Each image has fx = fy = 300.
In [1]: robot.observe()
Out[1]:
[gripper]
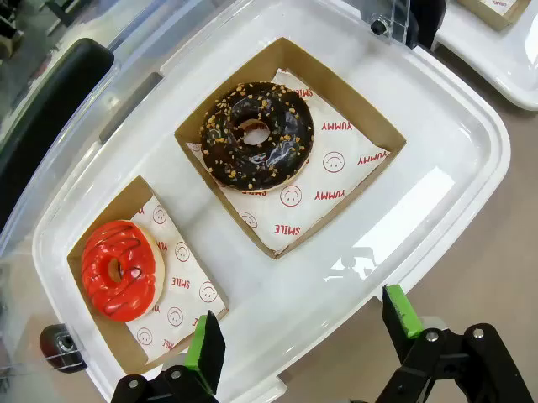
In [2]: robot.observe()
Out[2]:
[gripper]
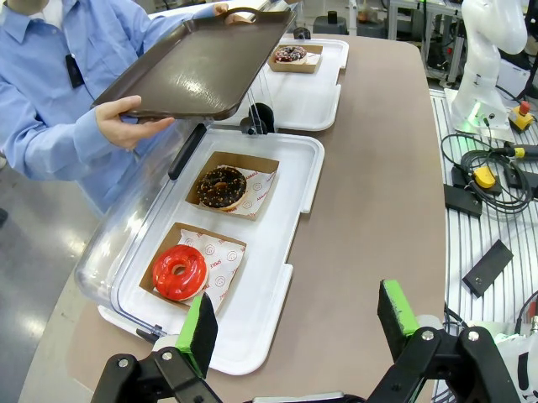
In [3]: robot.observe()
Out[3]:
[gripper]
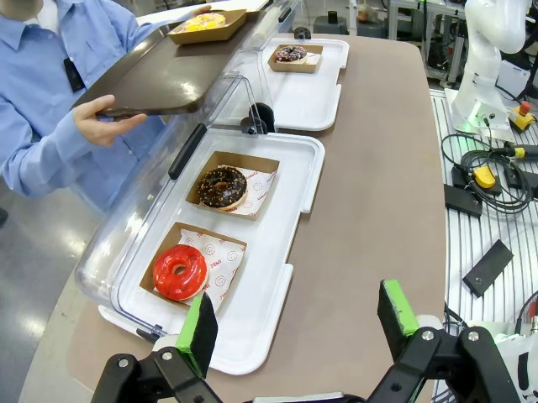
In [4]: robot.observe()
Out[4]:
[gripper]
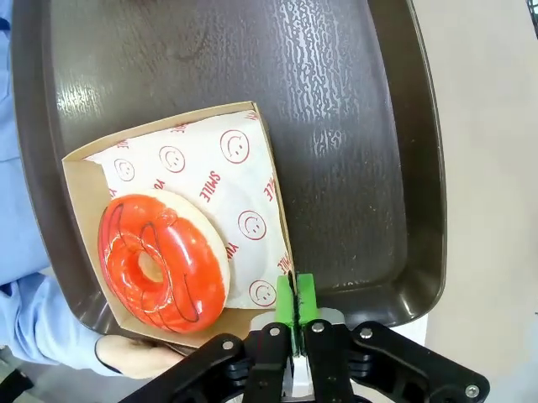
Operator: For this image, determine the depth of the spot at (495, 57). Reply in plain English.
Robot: The spot at (495, 57) sits about 298 mm away.
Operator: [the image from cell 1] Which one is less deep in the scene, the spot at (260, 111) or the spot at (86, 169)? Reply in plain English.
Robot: The spot at (260, 111) is nearer.
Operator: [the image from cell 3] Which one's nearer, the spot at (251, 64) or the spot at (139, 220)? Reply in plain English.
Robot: Going with the spot at (139, 220).
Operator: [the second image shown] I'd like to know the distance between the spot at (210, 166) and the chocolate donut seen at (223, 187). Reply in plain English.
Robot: It's about 73 mm.
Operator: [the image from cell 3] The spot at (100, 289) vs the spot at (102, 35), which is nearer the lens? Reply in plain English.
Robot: The nearer one is the spot at (100, 289).
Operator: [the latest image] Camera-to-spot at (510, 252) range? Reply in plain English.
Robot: Roughly 357 mm.
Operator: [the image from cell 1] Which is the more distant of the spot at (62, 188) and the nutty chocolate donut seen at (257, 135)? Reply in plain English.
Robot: It's the spot at (62, 188).
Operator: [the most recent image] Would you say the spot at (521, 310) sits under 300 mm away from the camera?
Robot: no
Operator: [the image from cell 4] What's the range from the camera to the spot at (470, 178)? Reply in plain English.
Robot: 347 mm or so.
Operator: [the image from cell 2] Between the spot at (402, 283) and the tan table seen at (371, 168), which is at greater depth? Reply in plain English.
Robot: That's the tan table seen at (371, 168).
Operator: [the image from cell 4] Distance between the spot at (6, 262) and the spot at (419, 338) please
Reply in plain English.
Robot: I'd say 601 mm.
